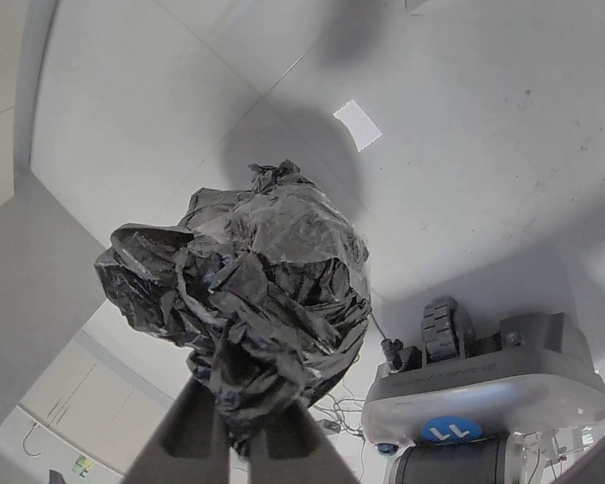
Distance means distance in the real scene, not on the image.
Prompt: what is distance between pixel [12, 7] and pixel [382, 140]
Reply in plain English.
Response: It's about 62.0 cm.

Prompt: Determine the distance from pixel [308, 132] to pixel [365, 48]. Reply in plain English.
Response: Approximately 14.7 cm.

Prompt: What's the depth to pixel [298, 154]? Reply in plain English.
Response: Roughly 44.6 cm.

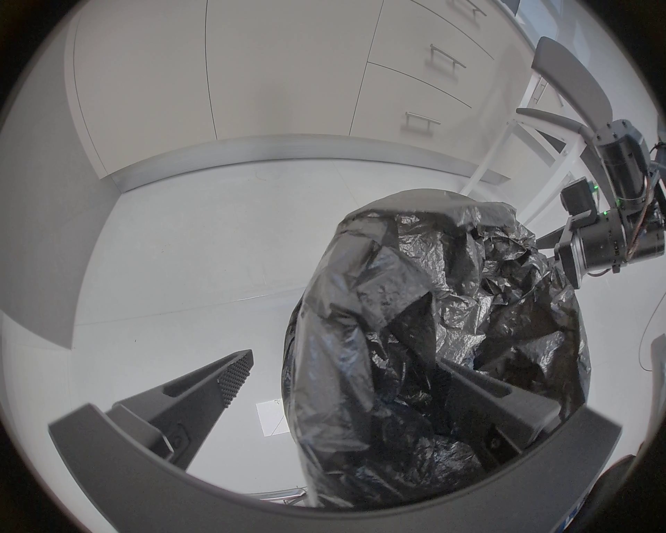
Prompt: what is distance between pixel [305, 256] and pixel [378, 121]
Reply in plain English.
Response: It's about 47.4 cm.

Prompt: Determine the distance from pixel [204, 128] to pixel [366, 174]. Reply in plain English.
Response: Approximately 50.2 cm.

Prompt: What's the depth to pixel [378, 121]? Reply in plain English.
Response: Roughly 44.9 cm.

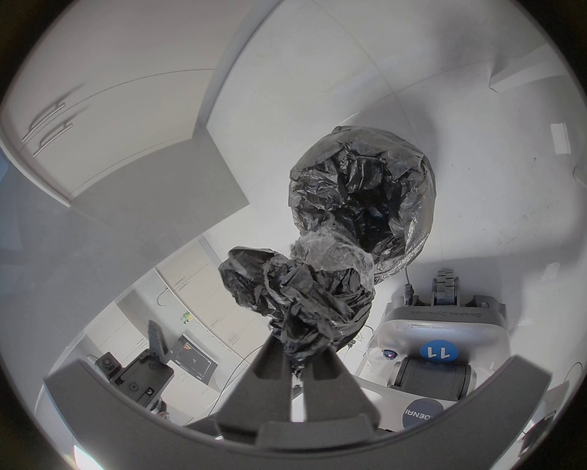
Prompt: what is distance between pixel [149, 255] and pixel [220, 367]
Reply in plain English.
Response: It's about 285.0 cm.

Prompt: Determine the distance from pixel [166, 198] to pixel [400, 218]. Reply in plain English.
Response: Approximately 80.9 cm.

Prompt: What's the depth to pixel [220, 367]? Reply in plain English.
Response: Roughly 211.4 cm.

